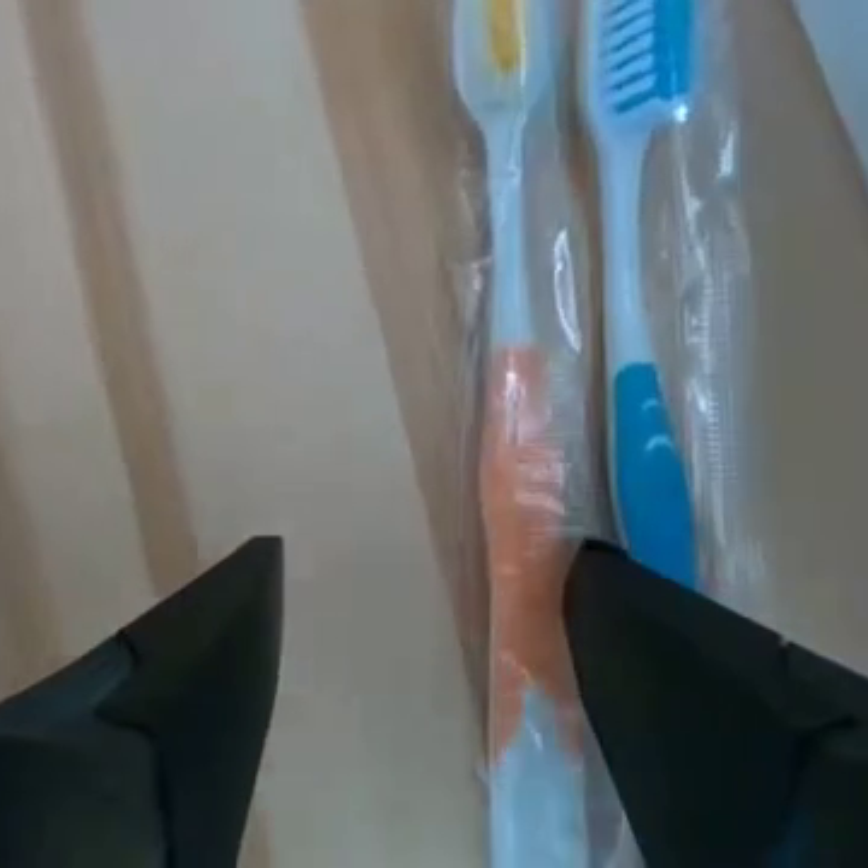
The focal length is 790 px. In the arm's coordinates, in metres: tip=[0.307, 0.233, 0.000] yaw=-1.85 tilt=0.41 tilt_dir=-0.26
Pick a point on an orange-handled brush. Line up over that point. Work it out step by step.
Orange-handled brush: at (509, 456)
Going straight down, the gripper lands at: (421, 562)
Gap right in the picture ≈ 0.014 m
Gap up in the picture ≈ 0.016 m
Picture right, in the arm's axes = (cos(yaw), sin(yaw)) = (cos(-1.85), sin(-1.85)) = (-0.276, -0.961)
Picture up, in the arm's axes = (-sin(yaw), cos(yaw)) = (0.961, -0.276)
Move = gap right × picture right + gap up × picture up = 0.014 × (-0.276, -0.961) + 0.016 × (0.961, -0.276) = (0.012, -0.018) m
Target = tip + move = (0.307, 0.233) + (0.012, -0.018) = (0.319, 0.215) m
Distance to move = √(0.012² + (-0.018)²) = 0.022 m
Lined up before moving (within 0.02 m)? 0.022 ≥ 0.02, so no
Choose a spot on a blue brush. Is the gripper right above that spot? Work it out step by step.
Blue brush: at (647, 459)
Going straight down, the gripper lands at: (421, 562)
Gap right in the picture ≈ 0.034 m
Gap up in the picture ≈ 0.016 m
Picture right, in the arm's axes = (cos(yaw), sin(yaw)) = (cos(-1.85), sin(-1.85)) = (-0.276, -0.961)
Picture up, in the arm's axes = (-sin(yaw), cos(yaw)) = (0.961, -0.276)
Move = gap right × picture right + gap up × picture up = 0.034 × (-0.276, -0.961) + 0.016 × (0.961, -0.276) = (0.006, -0.037) m
Target = tip + move = (0.307, 0.233) + (0.006, -0.037) = (0.313, 0.196) m
Distance to move = √(0.006² + (-0.037)²) = 0.037 m
Lined up (within 0.02 m)? 0.037 ≥ 0.02, so no
